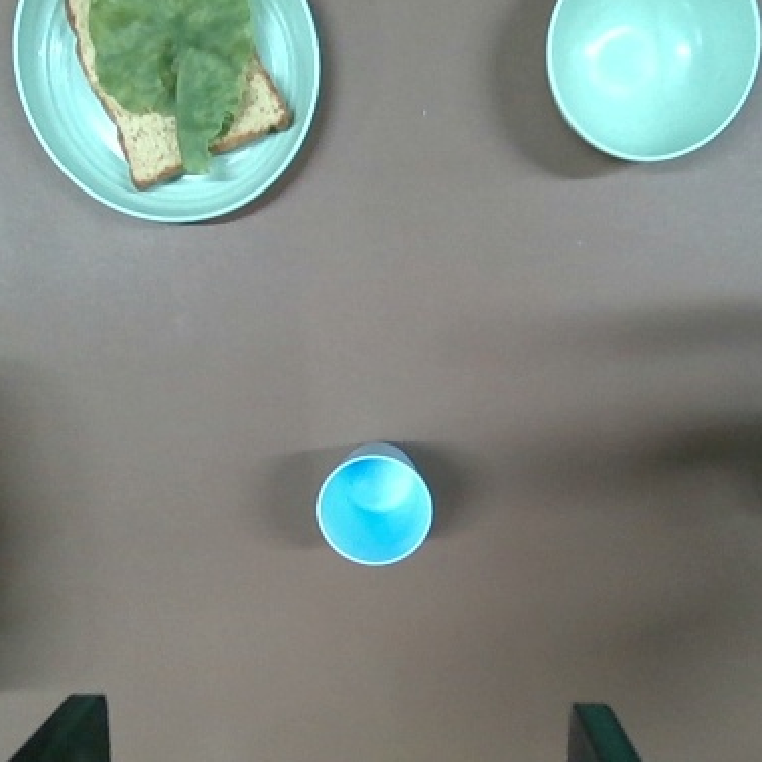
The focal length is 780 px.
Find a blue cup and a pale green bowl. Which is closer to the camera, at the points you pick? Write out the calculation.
Blue cup: pixel (375, 500), depth ≈ 59.6 cm
Pale green bowl: pixel (654, 37), depth ≈ 52.4 cm
Compare the depths: 52.4 < 59.6
Answer: pale green bowl
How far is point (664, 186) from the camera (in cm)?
55.6
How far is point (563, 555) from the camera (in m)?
0.622
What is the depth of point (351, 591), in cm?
62.5
